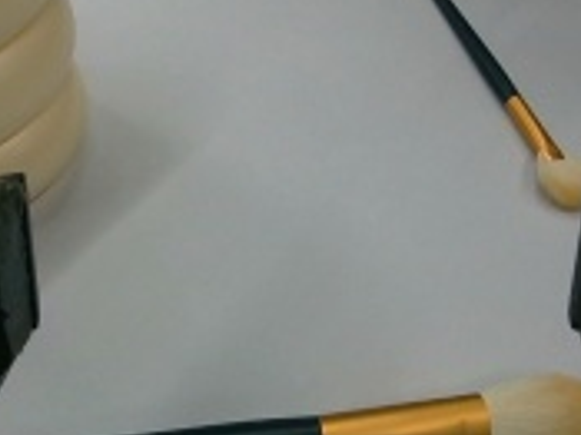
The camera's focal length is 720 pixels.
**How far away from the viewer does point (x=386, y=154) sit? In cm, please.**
28.1 centimeters

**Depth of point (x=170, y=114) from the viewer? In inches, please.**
11.2 inches

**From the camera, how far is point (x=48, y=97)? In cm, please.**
22.5 centimeters

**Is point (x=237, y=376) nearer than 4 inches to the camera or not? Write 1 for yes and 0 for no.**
0

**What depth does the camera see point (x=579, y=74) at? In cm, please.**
32.4 centimeters

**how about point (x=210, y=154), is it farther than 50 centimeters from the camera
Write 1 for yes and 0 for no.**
0

